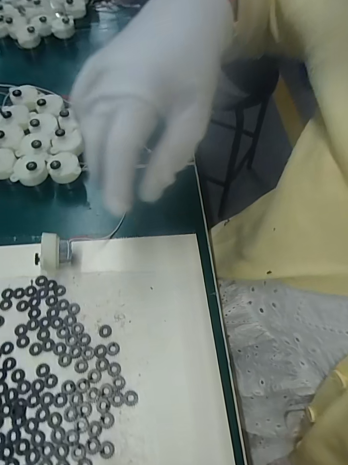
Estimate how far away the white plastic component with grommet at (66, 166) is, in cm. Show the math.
Endpoints: (46, 167), (81, 167)
True size ≈ 3.6 cm
Apparent size = 81 − 46 = 35 px
Focal length ≈ 290 px
Distance from the camera = focal length × true size / apparent size = 290 × 3.6 / 35 = 29.8 cm
